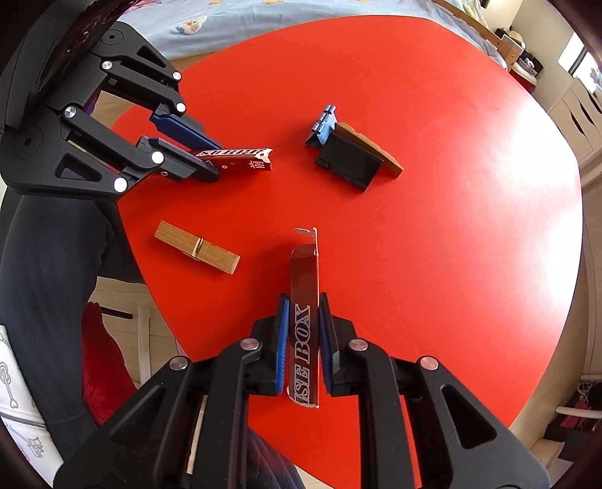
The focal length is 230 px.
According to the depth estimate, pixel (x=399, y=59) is 20.3 cm from the camera.
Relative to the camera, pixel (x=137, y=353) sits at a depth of 53.5 cm.
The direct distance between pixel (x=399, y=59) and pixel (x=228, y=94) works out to 21.5 cm.
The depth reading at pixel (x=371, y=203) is 14.6 cm.
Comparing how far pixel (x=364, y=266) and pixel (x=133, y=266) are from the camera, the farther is pixel (x=133, y=266).
